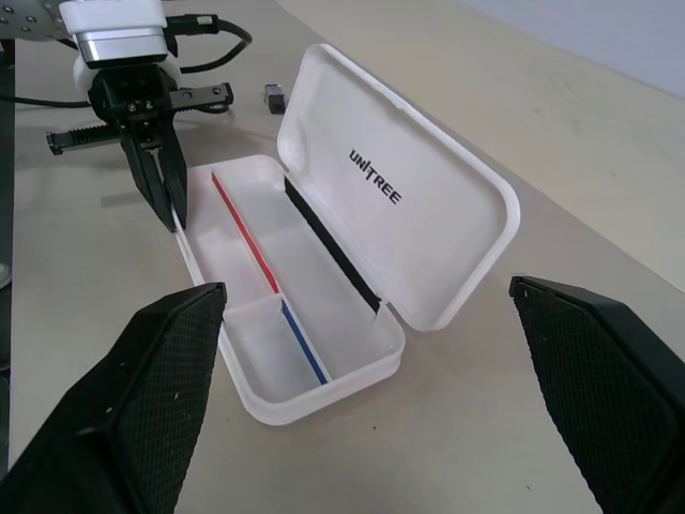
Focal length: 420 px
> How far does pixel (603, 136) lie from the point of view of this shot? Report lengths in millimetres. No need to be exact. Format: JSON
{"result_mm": 442}
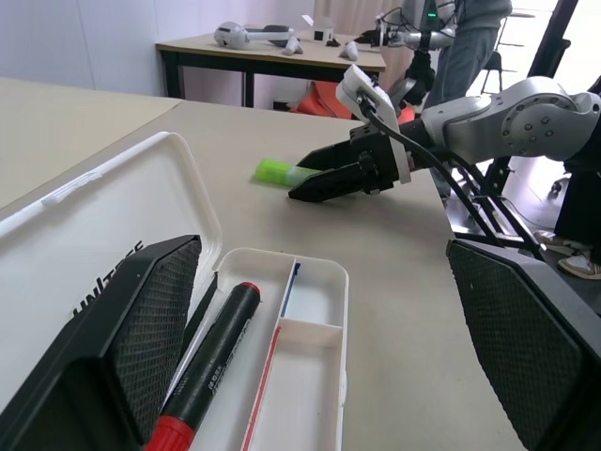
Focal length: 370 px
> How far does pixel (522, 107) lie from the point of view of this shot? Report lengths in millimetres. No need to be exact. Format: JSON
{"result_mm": 304}
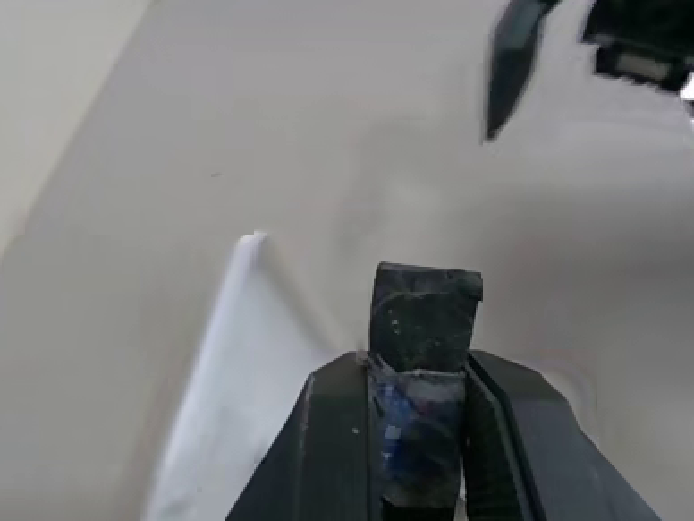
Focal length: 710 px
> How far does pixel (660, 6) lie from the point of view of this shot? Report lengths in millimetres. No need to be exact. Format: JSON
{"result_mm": 284}
